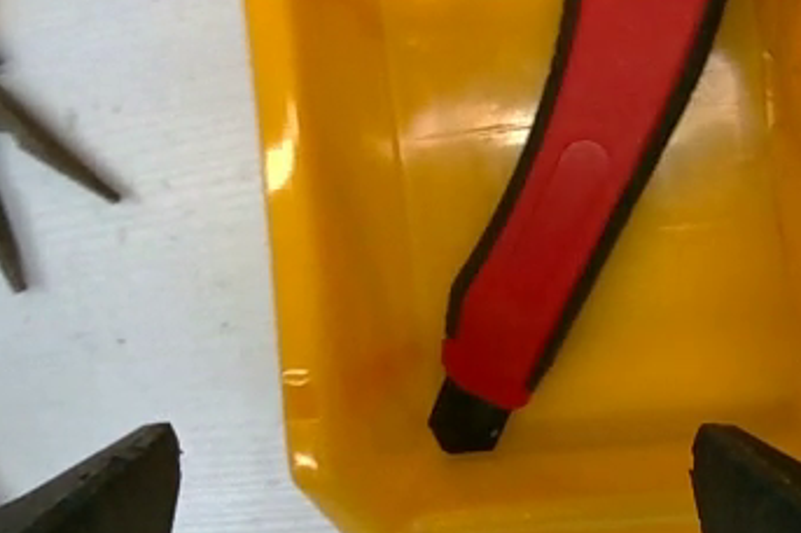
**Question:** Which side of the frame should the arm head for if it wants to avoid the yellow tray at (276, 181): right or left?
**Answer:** Right.

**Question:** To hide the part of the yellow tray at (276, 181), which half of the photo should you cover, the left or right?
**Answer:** Left.

